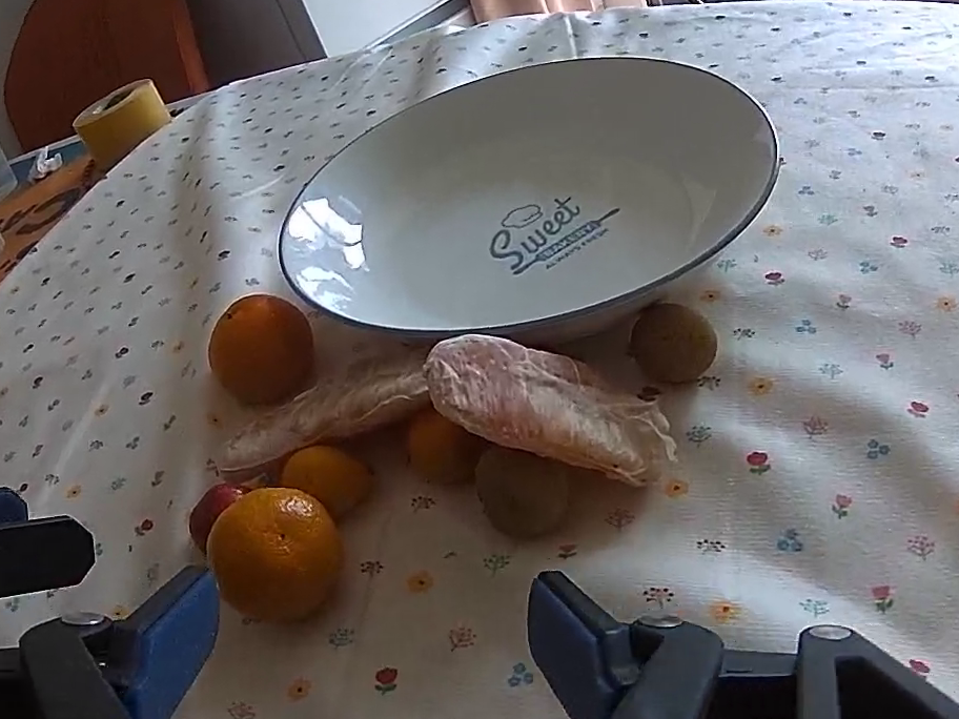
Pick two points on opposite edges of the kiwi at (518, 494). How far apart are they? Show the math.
True span ≈ 2.8 cm
Opposite edges: (475, 486), (569, 504)
Apparent span = √((569 − 475)² + (504 − 486)²) = 96 px
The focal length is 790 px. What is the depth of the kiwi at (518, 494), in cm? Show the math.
Depth = focal length × true span / apparent span = 790 × 2.8 / 96 = 23.0 cm
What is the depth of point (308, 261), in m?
0.32
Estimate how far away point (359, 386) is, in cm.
25.9
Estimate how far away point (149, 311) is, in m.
0.41
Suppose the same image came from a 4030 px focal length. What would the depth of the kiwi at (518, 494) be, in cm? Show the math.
Depth = focal length × true span / apparent span = 4030 × 2.8 / 96 = 117.5 cm
